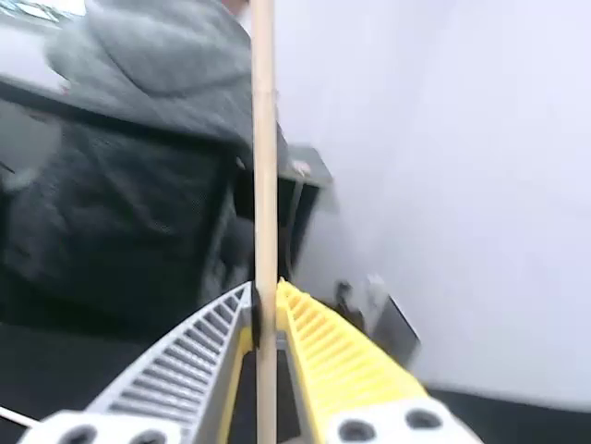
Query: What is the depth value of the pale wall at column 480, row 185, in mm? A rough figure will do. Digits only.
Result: 1138
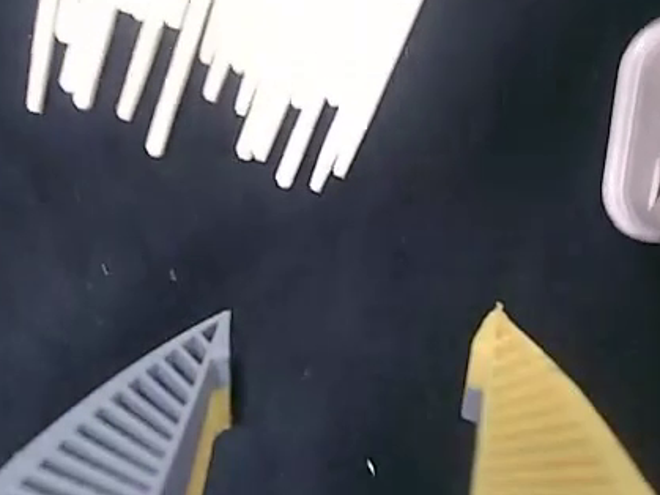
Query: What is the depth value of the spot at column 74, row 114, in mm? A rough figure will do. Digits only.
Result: 232
